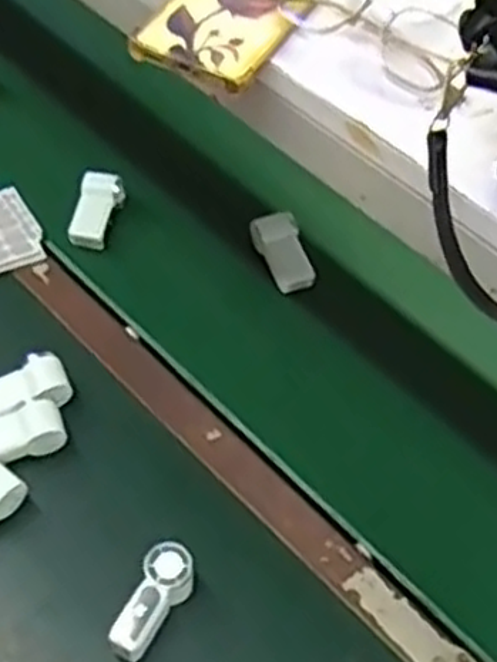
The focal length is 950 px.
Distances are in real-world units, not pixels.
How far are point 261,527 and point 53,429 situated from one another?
0.761 feet

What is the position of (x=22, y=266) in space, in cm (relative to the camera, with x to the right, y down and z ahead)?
(-25.7, -7.3, 108.2)

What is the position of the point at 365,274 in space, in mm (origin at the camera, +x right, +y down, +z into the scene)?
(137, -67, 1102)

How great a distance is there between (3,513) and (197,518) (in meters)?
0.179

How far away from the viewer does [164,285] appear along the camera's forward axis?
1.081m

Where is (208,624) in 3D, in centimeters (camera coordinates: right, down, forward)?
(-3.4, 25.1, 82.3)

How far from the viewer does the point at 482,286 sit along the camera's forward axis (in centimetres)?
51.6

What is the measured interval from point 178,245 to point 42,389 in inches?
10.19

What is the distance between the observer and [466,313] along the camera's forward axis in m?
1.060

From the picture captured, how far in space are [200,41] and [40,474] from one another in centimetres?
50.8

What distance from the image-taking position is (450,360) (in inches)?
42.69

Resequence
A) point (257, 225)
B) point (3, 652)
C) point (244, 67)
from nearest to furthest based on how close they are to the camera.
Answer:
point (244, 67) → point (3, 652) → point (257, 225)

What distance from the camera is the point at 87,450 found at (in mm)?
925

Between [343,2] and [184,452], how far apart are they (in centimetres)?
45.0

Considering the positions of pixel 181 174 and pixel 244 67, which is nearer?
pixel 244 67

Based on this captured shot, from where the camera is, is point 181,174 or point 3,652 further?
point 181,174

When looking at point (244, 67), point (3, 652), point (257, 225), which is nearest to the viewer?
point (244, 67)

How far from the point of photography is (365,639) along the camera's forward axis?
2.625ft

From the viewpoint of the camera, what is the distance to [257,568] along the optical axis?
83.3cm

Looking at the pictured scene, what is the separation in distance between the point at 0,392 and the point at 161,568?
0.254 m

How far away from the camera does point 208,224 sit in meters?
1.125

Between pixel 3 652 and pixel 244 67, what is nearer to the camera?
pixel 244 67

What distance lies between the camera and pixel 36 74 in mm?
1286
